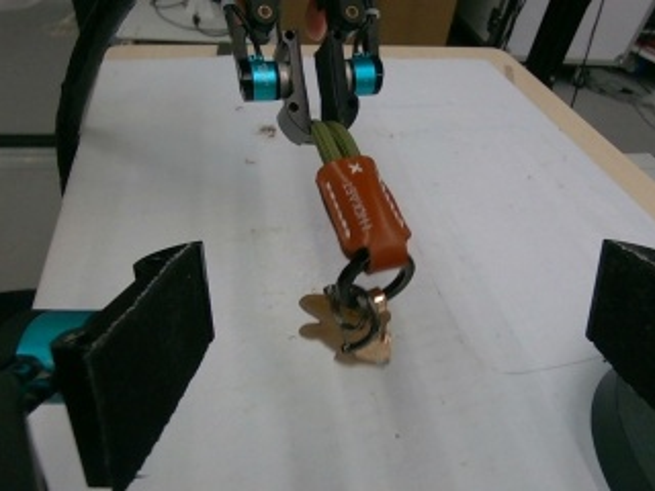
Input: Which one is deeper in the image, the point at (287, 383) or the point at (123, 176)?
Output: the point at (123, 176)
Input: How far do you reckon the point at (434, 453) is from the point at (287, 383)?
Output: 3.5 inches
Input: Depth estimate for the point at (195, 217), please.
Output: 14.0 inches
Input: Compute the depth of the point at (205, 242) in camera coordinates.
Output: 13.2 inches
